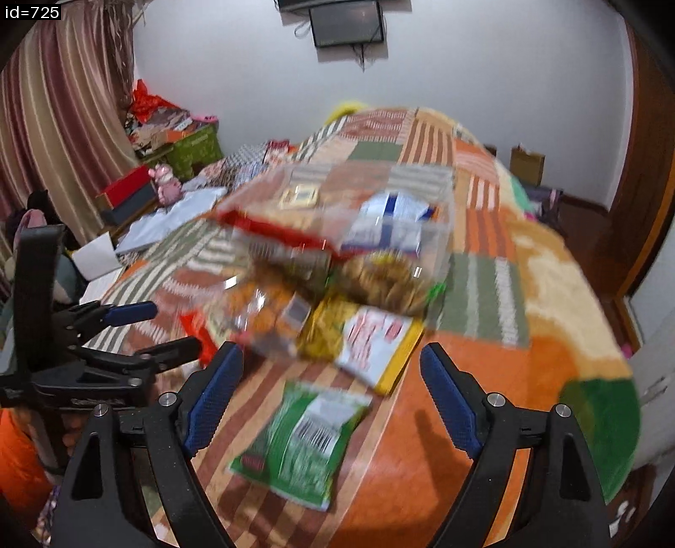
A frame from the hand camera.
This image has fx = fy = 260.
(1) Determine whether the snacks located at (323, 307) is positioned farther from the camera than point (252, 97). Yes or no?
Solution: No
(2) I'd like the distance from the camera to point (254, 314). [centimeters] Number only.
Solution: 17.1
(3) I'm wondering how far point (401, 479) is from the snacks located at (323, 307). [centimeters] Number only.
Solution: 13.7
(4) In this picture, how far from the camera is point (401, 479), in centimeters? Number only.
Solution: 11.0
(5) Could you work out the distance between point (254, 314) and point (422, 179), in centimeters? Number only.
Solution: 39.9
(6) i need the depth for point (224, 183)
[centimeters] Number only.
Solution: 103.3
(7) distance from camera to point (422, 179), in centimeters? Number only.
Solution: 43.2
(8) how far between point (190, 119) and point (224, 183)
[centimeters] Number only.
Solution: 105.0
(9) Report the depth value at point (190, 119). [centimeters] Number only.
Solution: 146.8
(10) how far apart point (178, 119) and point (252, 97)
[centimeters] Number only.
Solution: 61.2
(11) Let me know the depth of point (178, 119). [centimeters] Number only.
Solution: 142.9
